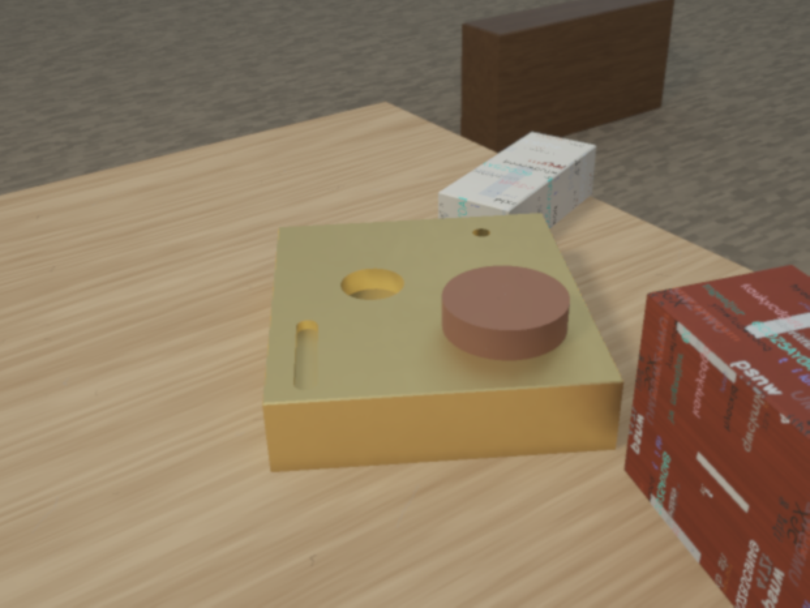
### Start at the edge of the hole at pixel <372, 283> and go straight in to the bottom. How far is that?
~1 cm

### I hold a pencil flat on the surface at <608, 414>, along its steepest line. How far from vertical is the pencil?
~0 deg

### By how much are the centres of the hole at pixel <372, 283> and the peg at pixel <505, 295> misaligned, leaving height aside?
~6 cm

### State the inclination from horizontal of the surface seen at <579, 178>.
~90 deg

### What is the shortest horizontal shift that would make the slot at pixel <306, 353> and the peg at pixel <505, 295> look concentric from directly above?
~8 cm

